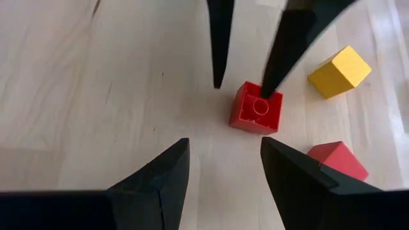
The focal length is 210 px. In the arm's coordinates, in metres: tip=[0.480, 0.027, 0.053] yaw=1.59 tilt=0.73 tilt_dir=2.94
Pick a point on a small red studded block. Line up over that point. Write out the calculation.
Small red studded block: at (256, 108)
Going straight down, the gripper lands at: (204, 162)
Offset right in the image ≈ 0.037 m
Offset up in the image ≈ 0.038 m
Image right, in the arm's axes = (cos(yaw), sin(yaw)) = (cos(1.59), sin(1.59)) = (-0.019, 1.000)
Image up, in the arm's axes = (-sin(yaw), cos(yaw)) = (-1.000, -0.019)
Move = offset right × image right + offset up × image up = 0.037 × (-0.019, 1.000) + 0.038 × (-1.000, -0.019) = (-0.039, 0.036) m
New position = tip + move = (0.480, 0.027) + (-0.039, 0.036) = (0.441, 0.063) m
Length of the move = √((-0.039)² + 0.036²) = 0.053 m
Lined up before the move (within 0.02 m)? 0.053 ≥ 0.02, so no
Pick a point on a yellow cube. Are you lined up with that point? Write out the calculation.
Yellow cube: at (338, 71)
Going straight down, the gripper lands at: (204, 162)
Offset right in the image ≈ 0.108 m
Offset up in the image ≈ 0.073 m
Image right, in the arm's axes = (cos(yaw), sin(yaw)) = (cos(1.59), sin(1.59)) = (-0.019, 1.000)
Image up, in the arm's axes = (-sin(yaw), cos(yaw)) = (-1.000, -0.019)
Move = offset right × image right + offset up × image up = 0.108 × (-0.019, 1.000) + 0.073 × (-1.000, -0.019) = (-0.075, 0.107) m
New position = tip + move = (0.480, 0.027) + (-0.075, 0.107) = (0.405, 0.134) m
Length of the move = √((-0.075)² + 0.107²) = 0.131 m
Lined up (within 0.02 m)? 0.131 ≥ 0.02, so no
